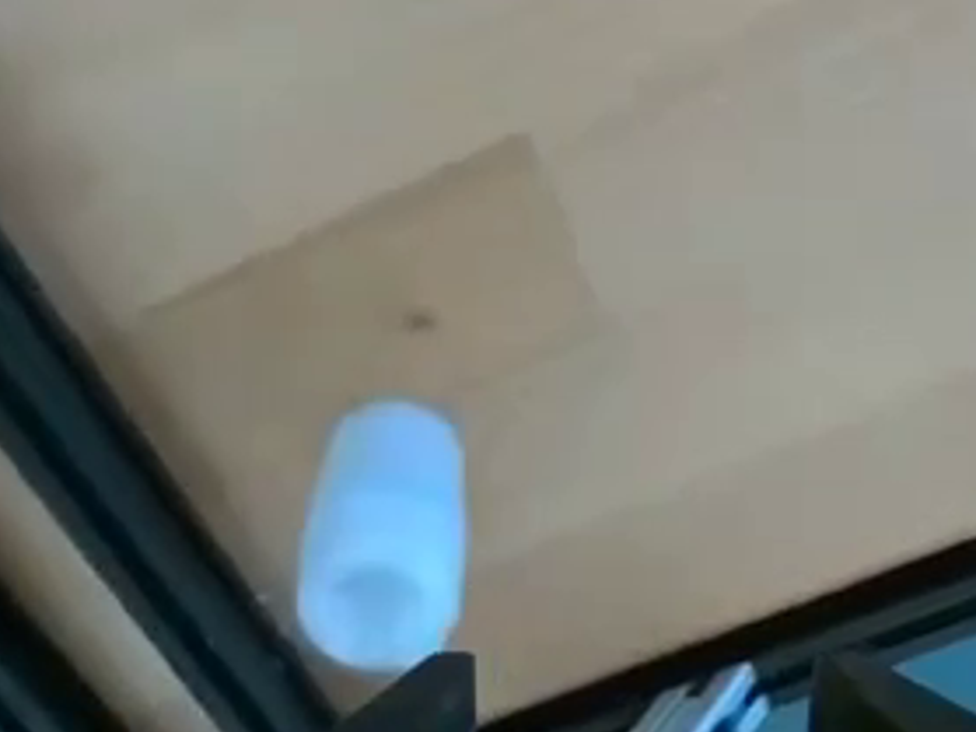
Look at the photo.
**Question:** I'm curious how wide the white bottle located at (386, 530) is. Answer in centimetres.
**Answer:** 3.2 cm

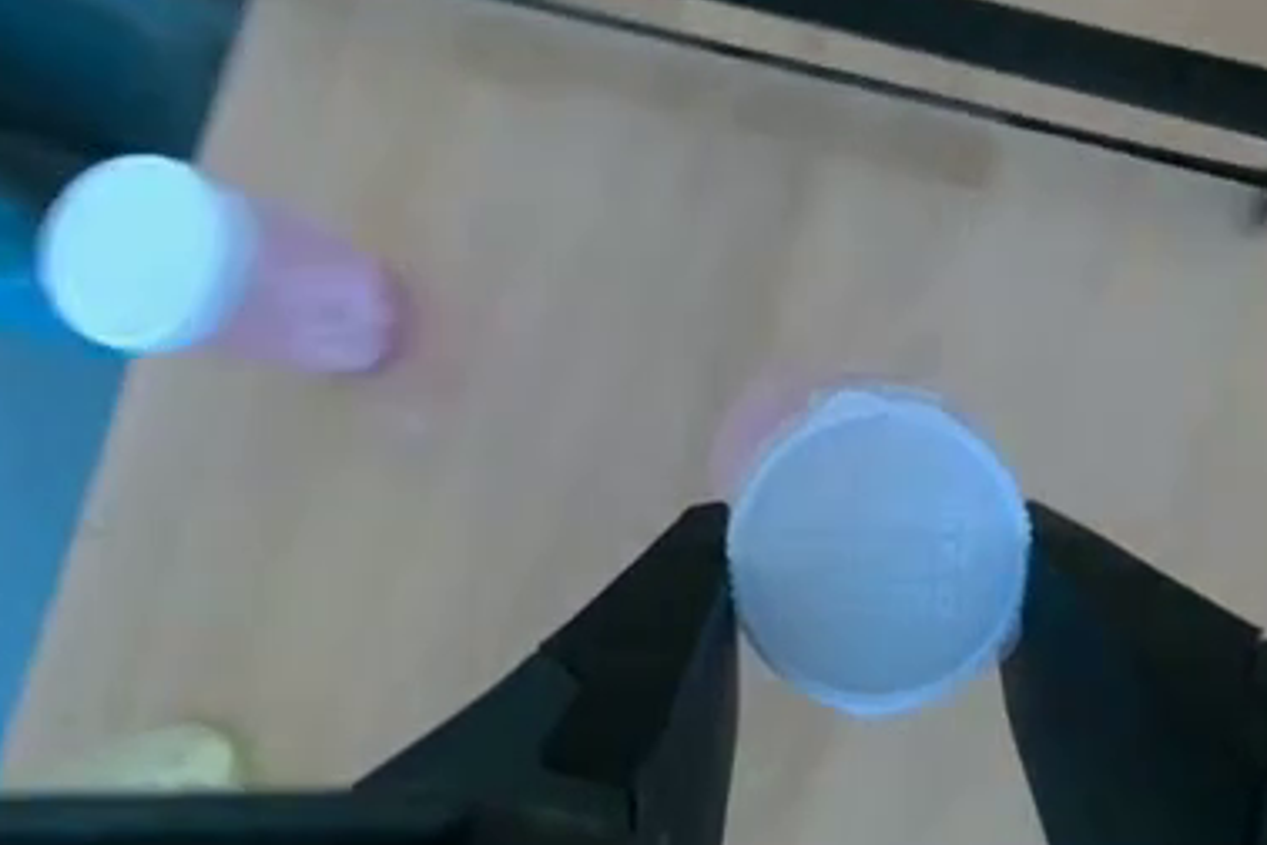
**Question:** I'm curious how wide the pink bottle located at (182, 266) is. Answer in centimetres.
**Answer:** 2.3 cm

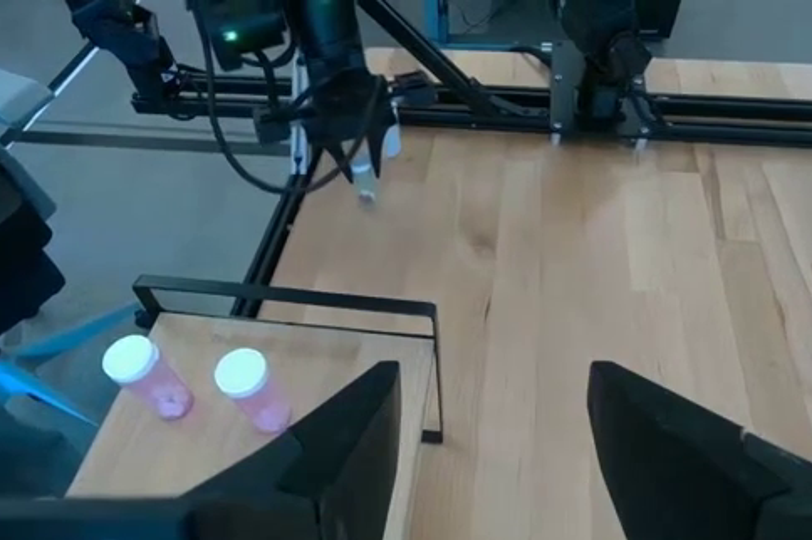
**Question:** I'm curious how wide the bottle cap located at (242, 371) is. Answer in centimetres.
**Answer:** 2.7 cm

